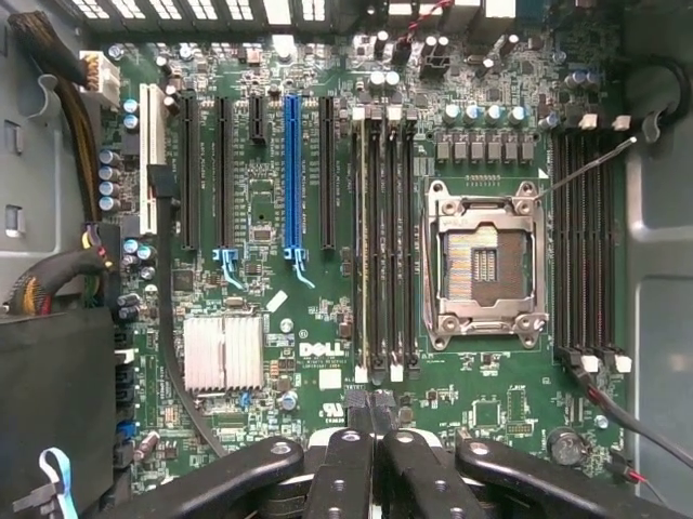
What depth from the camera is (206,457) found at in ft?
0.837

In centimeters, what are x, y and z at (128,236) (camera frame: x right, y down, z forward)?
(-12.8, -1.7, 25.0)

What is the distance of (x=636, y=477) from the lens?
0.247 m

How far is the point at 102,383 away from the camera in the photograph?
217 millimetres

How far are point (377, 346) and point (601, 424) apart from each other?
0.150 m

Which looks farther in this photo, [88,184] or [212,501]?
[88,184]

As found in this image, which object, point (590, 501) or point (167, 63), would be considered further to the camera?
point (167, 63)

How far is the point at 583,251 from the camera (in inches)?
10.29

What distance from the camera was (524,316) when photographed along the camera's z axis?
0.256 metres

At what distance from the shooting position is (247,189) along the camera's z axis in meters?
0.257

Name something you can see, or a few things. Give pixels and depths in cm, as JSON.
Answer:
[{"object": "open processor socket", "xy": [481, 264], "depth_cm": 25.9}]

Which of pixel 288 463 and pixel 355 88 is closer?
pixel 288 463

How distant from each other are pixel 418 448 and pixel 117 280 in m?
0.214

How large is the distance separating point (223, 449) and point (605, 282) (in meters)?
0.253

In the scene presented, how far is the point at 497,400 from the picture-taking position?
0.262 metres

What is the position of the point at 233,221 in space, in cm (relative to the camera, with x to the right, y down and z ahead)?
(-6.7, -2.6, 25.5)

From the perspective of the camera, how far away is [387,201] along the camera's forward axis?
258mm

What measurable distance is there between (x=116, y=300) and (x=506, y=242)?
0.235 meters
